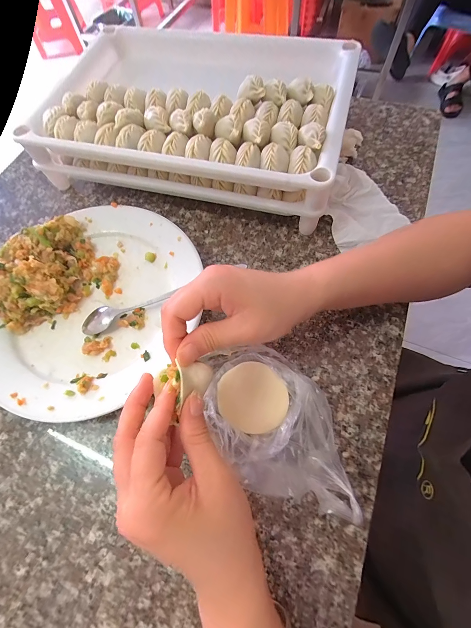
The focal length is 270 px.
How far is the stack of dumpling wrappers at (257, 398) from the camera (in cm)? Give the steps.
Opposite edges: (252, 361), (252, 435)
Real size ~ 7.1 cm
Size in the image = 435 - 361 = 74 px
Distance from the camera = focal length * real size / size in the image = 270 * 7.1 / 74 = 25.9 cm
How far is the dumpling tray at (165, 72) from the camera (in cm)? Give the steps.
Opposite edges: (16, 127), (332, 188)
Real size ~ 43.4 cm
Size in the image = sqrt((332 - 16)**2 + (188 - 127)**2) = 322 px
Distance from the camera = focal length * real size / size in the image = 270 * 43.4 / 322 = 36.4 cm
